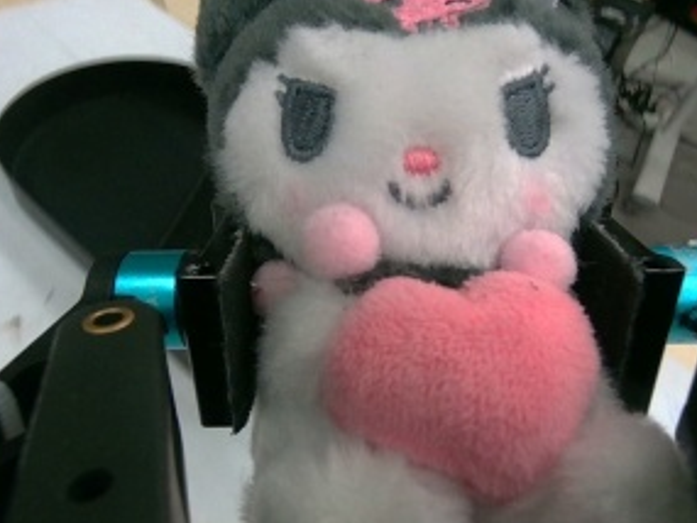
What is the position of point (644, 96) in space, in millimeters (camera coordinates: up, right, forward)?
(549, 983, 1716)

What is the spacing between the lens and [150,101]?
395 mm

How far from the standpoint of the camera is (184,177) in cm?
35.1

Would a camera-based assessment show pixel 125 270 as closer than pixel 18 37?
Yes

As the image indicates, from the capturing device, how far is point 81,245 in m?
0.272

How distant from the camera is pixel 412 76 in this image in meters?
0.082

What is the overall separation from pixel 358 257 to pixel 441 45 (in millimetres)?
36

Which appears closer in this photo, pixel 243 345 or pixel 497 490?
pixel 497 490

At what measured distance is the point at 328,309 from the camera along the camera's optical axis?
0.265ft

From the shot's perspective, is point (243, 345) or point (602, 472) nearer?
point (602, 472)

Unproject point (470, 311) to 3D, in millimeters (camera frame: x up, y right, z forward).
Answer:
(-6, 16, 68)

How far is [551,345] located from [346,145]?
4.2 centimetres

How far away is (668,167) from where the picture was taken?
1452 mm

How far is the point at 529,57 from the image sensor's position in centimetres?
8.3

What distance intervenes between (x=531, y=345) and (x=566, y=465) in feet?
0.048

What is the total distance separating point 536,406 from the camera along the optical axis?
2.44 inches

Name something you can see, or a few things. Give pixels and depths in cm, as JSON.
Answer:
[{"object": "small plush toy", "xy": [421, 240], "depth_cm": 8.2}]
